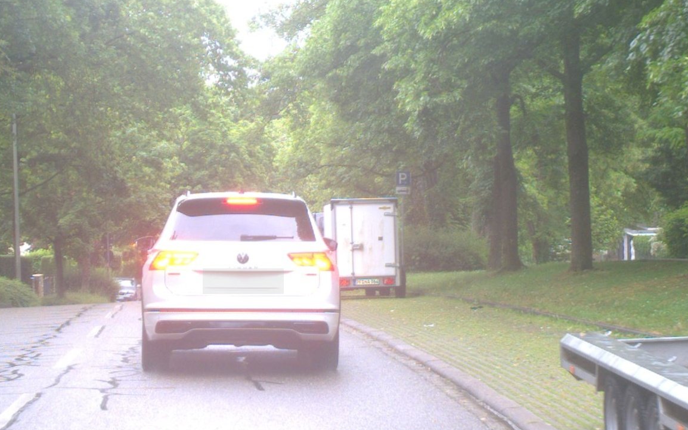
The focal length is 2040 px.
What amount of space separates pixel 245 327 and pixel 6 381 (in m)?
2.16

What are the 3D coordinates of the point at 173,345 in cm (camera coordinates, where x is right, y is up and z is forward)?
(-150, -114, 1799)

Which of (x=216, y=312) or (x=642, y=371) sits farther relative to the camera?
(x=216, y=312)

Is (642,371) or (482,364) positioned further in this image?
(482,364)

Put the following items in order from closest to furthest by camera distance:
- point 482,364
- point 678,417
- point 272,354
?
1. point 678,417
2. point 272,354
3. point 482,364

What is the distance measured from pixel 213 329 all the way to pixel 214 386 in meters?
0.62

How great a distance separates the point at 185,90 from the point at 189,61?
3.90 ft

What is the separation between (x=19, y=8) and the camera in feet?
155

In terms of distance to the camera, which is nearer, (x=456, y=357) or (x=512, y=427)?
(x=512, y=427)

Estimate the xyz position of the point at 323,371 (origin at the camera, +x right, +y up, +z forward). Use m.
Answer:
(-0.19, -1.39, 18.31)

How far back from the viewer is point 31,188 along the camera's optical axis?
252ft

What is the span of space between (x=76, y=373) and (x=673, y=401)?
1026cm

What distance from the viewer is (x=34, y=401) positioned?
15551 millimetres

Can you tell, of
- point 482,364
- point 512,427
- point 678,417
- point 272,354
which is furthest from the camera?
point 482,364

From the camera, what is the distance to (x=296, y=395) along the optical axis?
17.1 metres

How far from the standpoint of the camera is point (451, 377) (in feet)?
60.6

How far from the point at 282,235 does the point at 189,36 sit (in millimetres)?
33783

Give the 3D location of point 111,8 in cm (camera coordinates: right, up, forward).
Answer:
(-521, 460, 4577)

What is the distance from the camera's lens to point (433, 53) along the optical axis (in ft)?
91.3

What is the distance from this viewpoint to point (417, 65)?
2791 centimetres

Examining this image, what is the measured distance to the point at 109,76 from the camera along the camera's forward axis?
198 feet

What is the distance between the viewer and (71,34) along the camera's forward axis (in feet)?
165

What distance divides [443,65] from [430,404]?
12405 mm
